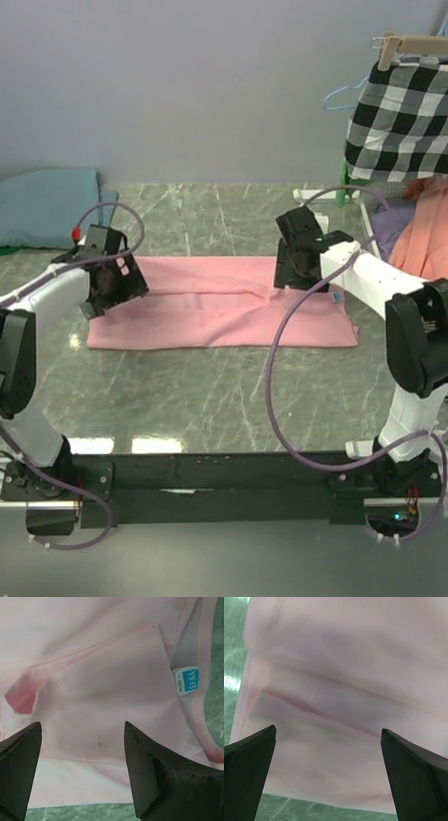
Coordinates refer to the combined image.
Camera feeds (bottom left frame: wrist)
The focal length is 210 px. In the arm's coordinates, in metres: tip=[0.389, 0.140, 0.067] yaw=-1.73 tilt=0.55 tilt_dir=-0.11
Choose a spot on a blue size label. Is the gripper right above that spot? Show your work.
Blue size label: at (188, 680)
Where the gripper would land: (85, 704)
Gap right in the image ≈ 0.093 m
Gap up in the image ≈ 0.023 m
Image right, in the arm's axes = (cos(yaw), sin(yaw)) = (cos(-1.73), sin(-1.73)) = (-0.159, -0.987)
Image up, in the arm's axes = (-sin(yaw), cos(yaw)) = (0.987, -0.159)
Move = gap right · image right + gap up · image up = 0.093 · (-0.159, -0.987) + 0.023 · (0.987, -0.159) = (0.008, -0.095) m
Goal = tip + move = (0.389, 0.140) + (0.008, -0.095) = (0.397, 0.045) m
Distance to move = √(0.008² + (-0.095)²) = 0.095 m
Lined up (within 0.02 m)? 0.095 ≥ 0.02, so no
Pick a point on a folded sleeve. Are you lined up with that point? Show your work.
Folded sleeve: at (96, 697)
Where the gripper would land: (85, 704)
Gap right in the image ≈ 0.010 m
Gap up in the image ≈ 0.006 m
Image right, in the arm's axes = (cos(yaw), sin(yaw)) = (cos(-1.73), sin(-1.73)) = (-0.159, -0.987)
Image up, in the arm's axes = (-sin(yaw), cos(yaw)) = (0.987, -0.159)
Move = gap right · image right + gap up · image up = 0.010 · (-0.159, -0.987) + 0.006 · (0.987, -0.159) = (0.004, -0.011) m
Goal = tip + move = (0.389, 0.140) + (0.004, -0.011) = (0.393, 0.129) m
Distance to move = √(0.004² + (-0.011)²) = 0.012 m
Lined up (within 0.02 m)? 0.012 < 0.02, so yes
